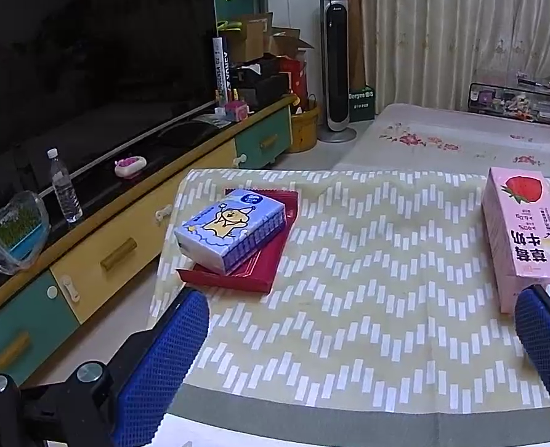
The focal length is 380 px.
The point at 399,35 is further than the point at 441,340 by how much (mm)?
2169
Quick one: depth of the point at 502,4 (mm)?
1945
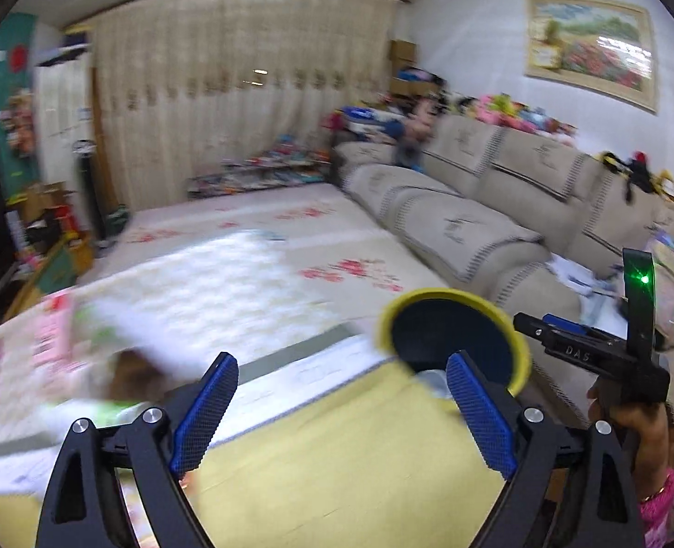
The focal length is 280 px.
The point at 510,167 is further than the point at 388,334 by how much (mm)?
1011
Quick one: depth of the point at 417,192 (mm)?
1527
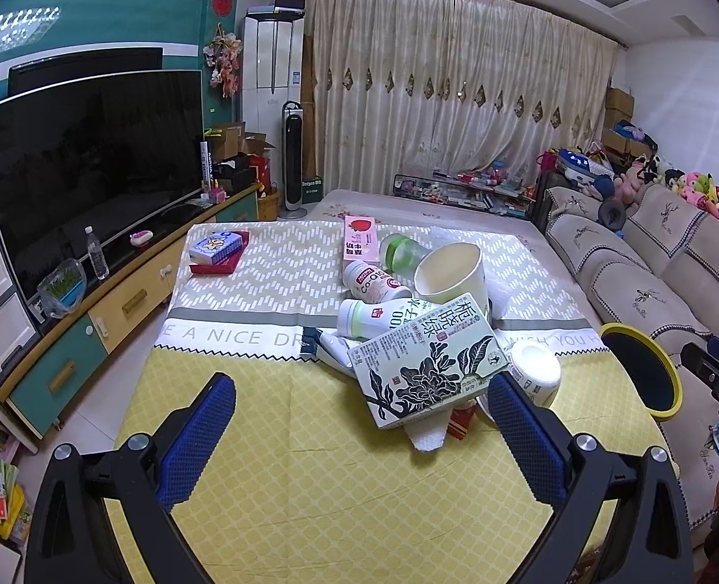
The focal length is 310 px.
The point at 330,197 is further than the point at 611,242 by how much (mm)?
1117
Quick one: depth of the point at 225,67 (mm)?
1704
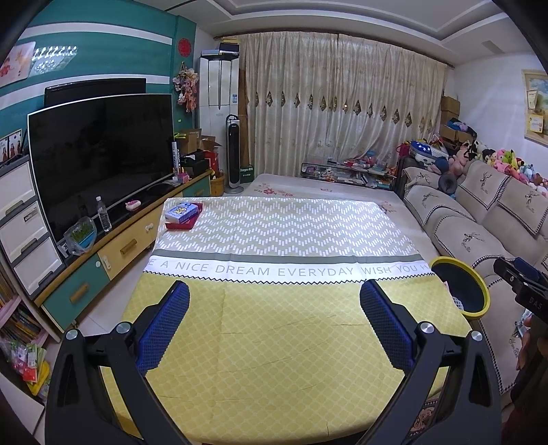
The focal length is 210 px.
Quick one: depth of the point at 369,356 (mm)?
216
